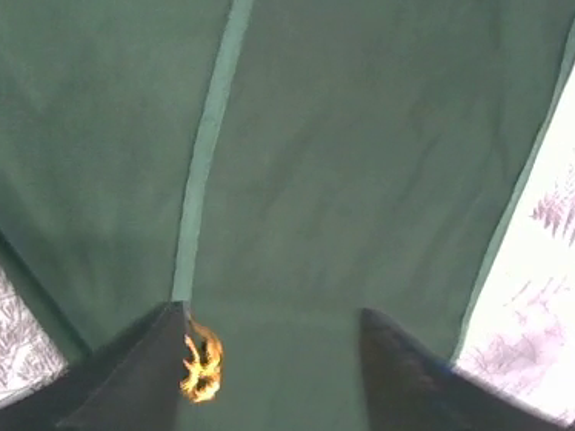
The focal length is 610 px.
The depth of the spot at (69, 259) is 6.9 inches.
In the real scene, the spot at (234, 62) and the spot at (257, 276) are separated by 3.0 inches, point to point.
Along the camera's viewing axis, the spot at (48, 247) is 6.7 inches out.
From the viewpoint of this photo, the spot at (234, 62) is 7.6 inches away.
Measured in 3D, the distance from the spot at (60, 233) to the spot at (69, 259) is 0.3 inches.
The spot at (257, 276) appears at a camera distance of 8.8 inches.
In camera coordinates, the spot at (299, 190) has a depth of 8.9 inches.
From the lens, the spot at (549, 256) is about 14.4 inches away.
